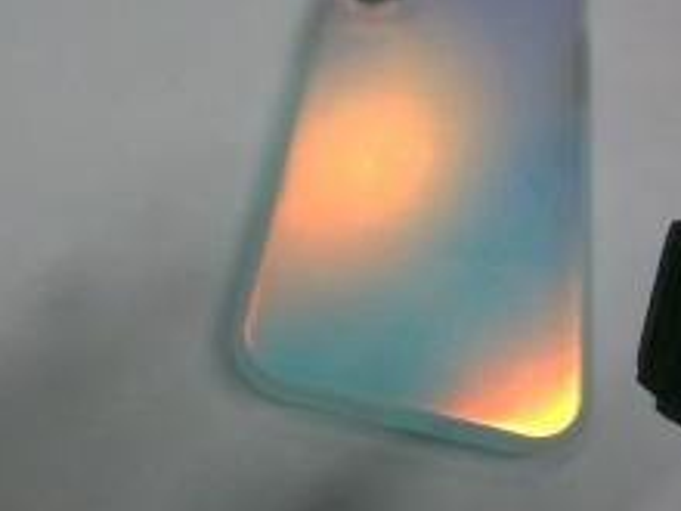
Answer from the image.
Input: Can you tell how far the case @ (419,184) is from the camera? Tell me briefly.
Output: Somewhere near 7.0 inches.
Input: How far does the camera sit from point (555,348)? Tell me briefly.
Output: Maybe 6.4 inches.
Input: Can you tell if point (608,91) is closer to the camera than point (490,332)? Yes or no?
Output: no
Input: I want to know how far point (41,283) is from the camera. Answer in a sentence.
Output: That's 6.0 inches.
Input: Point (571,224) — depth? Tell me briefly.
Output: About 7.0 inches from the camera.
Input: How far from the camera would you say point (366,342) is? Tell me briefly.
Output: Maybe 6.2 inches.
